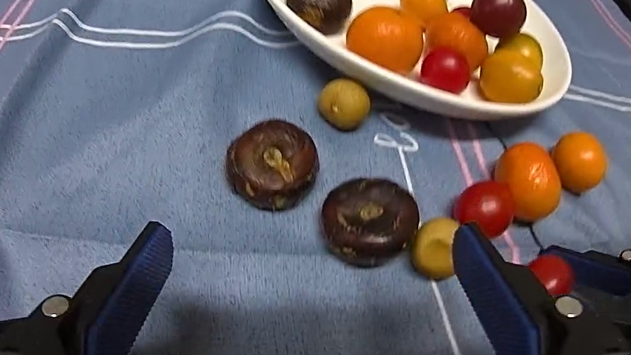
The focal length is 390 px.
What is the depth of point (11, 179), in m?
0.14
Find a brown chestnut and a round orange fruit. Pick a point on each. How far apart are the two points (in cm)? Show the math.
Brown chestnut: at (273, 165), depth ≈ 16.6 cm
Round orange fruit: at (381, 34), depth ≈ 20.5 cm
Gap in the image plane ≈ 8.6 cm
Depth gap = 20.5 − 16.6 = 3.9 cm
Distance = √(gap in the image plane² + depth gap²) = √(8.6² + 3.9²) = 9.4 cm
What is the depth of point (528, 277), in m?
0.08
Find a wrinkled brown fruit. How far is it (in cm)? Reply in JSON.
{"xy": [322, 4], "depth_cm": 23.0}
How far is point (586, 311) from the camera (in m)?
0.06
